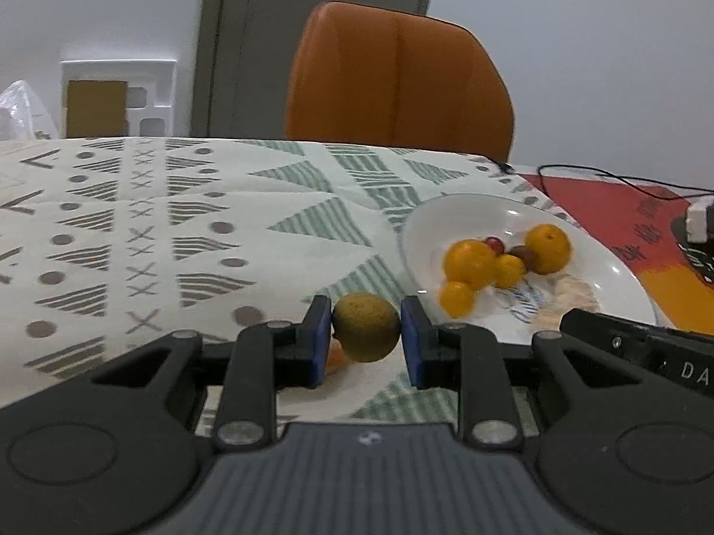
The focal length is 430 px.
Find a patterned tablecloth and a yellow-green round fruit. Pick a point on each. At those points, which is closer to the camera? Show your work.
Patterned tablecloth: pixel (140, 223), depth ≈ 29.5 cm
Yellow-green round fruit: pixel (367, 331), depth ≈ 12.7 cm
Depths: 12.7 < 29.5
Closer: yellow-green round fruit
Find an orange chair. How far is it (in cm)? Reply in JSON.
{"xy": [399, 77], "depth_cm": 79.2}
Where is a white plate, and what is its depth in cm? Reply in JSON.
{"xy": [431, 217], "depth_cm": 33.3}
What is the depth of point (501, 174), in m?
0.532
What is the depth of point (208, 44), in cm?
144.2
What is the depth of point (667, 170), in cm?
78.5
